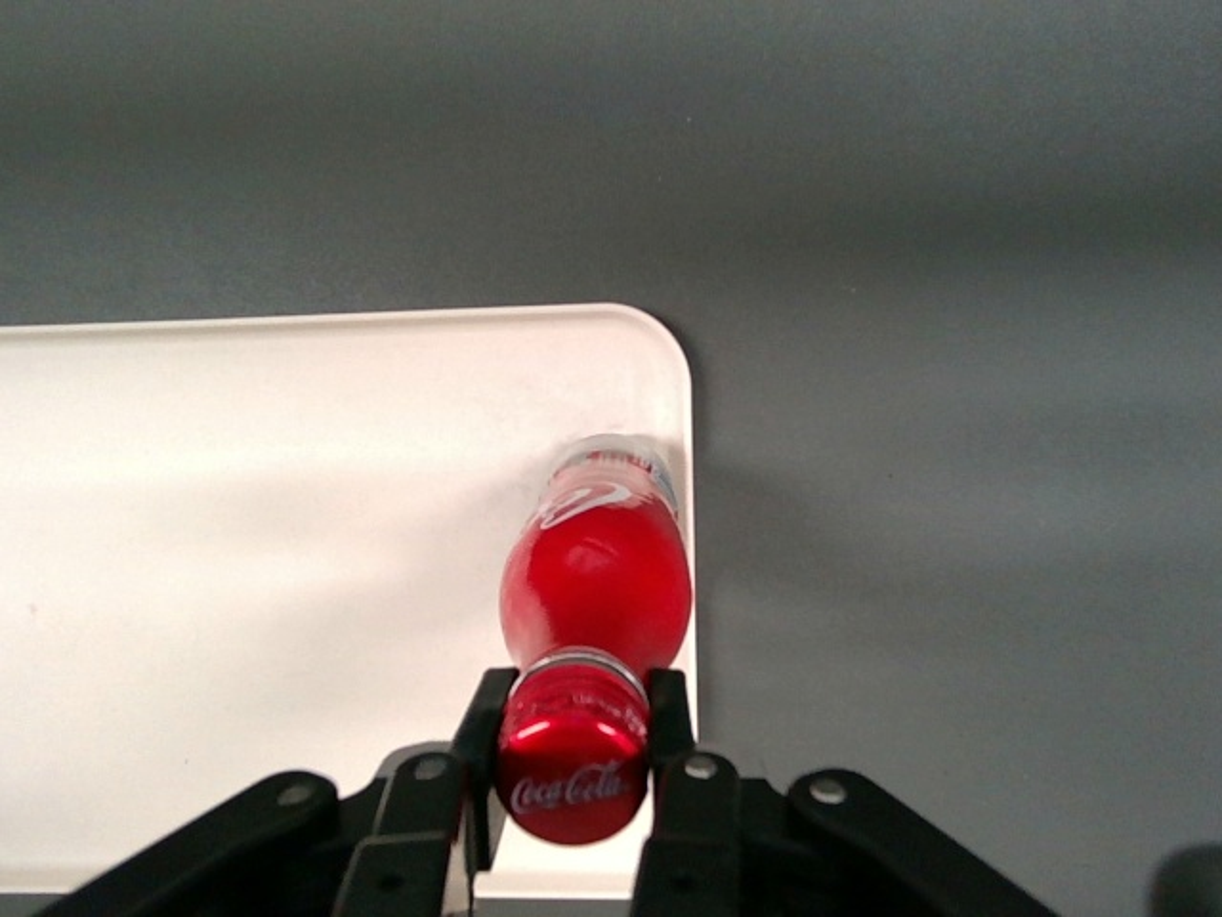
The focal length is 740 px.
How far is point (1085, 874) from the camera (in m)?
0.331
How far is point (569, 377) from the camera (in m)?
0.308
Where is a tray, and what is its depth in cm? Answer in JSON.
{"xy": [264, 514], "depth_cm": 32.2}
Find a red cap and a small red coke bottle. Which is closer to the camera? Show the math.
Red cap: at (575, 730), depth ≈ 11.9 cm
Small red coke bottle: at (596, 583), depth ≈ 16.9 cm
Depths: 11.9 < 16.9
Closer to the camera: red cap
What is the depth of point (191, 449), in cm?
32.0
